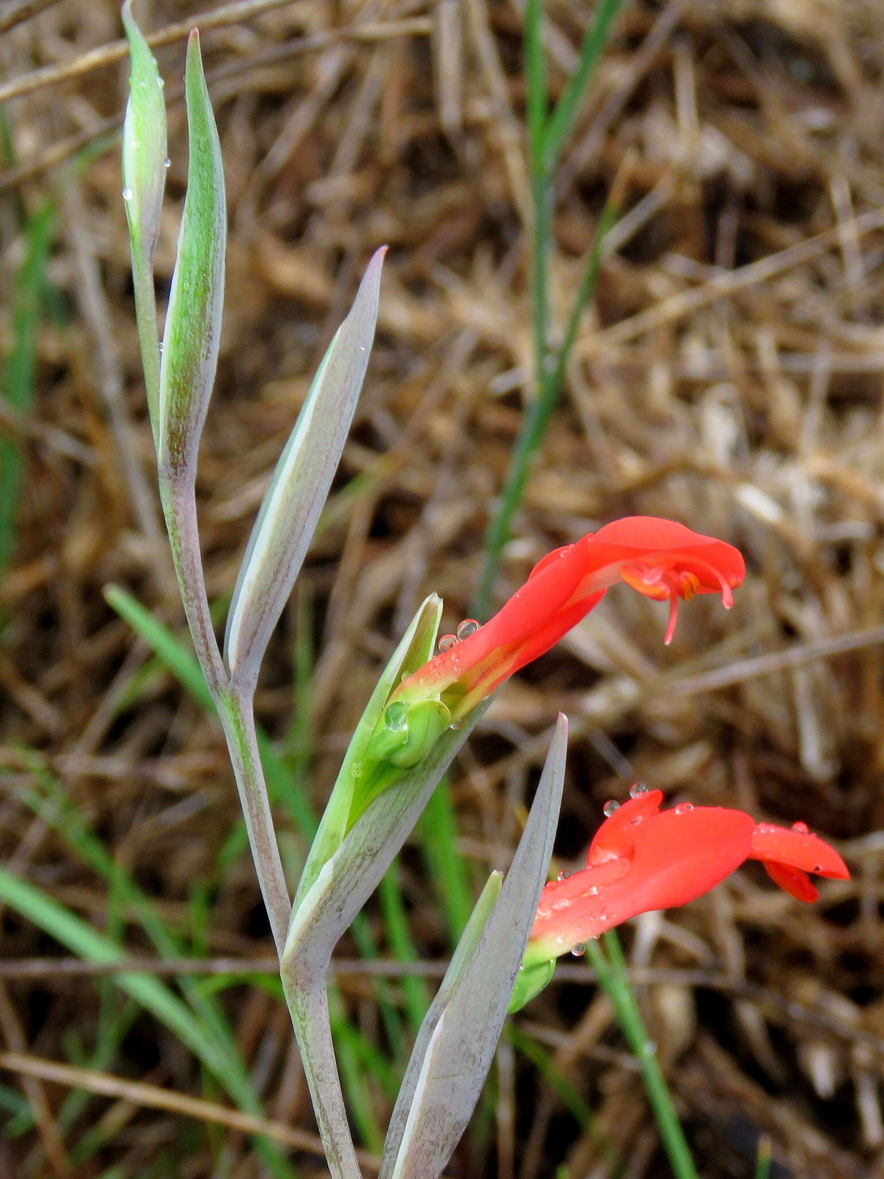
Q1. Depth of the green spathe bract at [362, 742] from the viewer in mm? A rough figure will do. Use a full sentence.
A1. Looking through the camera, the green spathe bract at [362, 742] is about 141 mm away.

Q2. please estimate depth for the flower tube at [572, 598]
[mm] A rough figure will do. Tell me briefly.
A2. The depth of the flower tube at [572, 598] is 149 mm.

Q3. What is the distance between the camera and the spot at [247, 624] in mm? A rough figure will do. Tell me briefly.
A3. The camera depth at the spot at [247, 624] is 144 mm.

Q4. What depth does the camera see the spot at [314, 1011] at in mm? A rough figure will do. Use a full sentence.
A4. The spot at [314, 1011] appears at a camera distance of 142 mm.

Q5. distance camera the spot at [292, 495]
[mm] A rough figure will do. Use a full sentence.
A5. Looking through the camera, the spot at [292, 495] is about 144 mm away.

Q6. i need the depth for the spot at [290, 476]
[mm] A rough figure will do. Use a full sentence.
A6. The spot at [290, 476] lies at roughly 144 mm from the camera.

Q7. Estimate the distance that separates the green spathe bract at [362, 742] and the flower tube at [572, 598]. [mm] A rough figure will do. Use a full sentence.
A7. Going straight from the green spathe bract at [362, 742] to the flower tube at [572, 598] covers 24 mm.

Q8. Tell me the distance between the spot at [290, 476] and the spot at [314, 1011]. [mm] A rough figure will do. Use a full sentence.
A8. Measured in 3D, the distance from the spot at [290, 476] to the spot at [314, 1011] is 48 mm.

